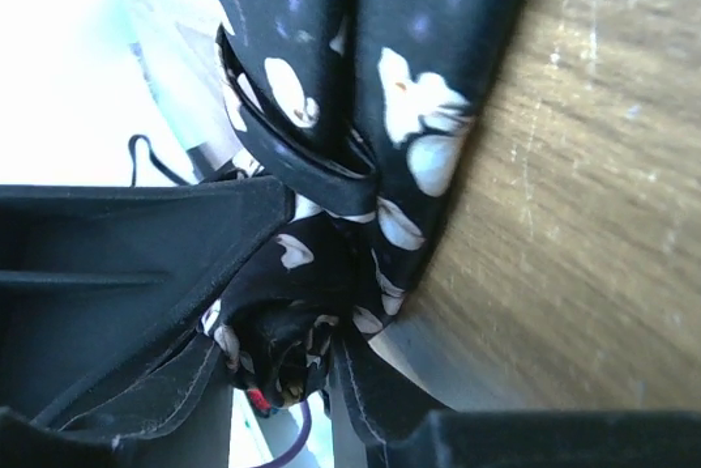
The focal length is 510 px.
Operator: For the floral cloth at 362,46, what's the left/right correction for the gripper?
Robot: right by 0.013 metres
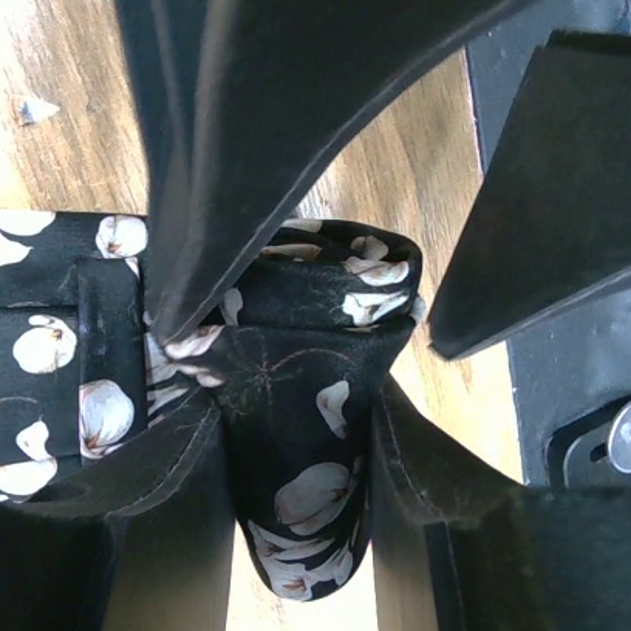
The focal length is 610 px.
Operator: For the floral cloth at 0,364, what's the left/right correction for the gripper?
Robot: left by 0.063 metres
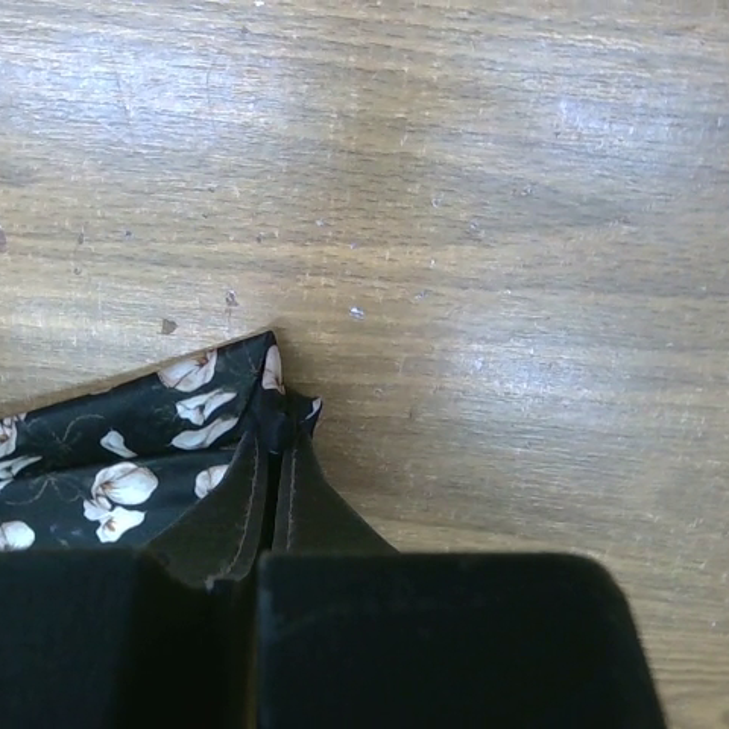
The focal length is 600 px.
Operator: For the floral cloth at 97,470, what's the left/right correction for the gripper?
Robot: left by 0.050 metres
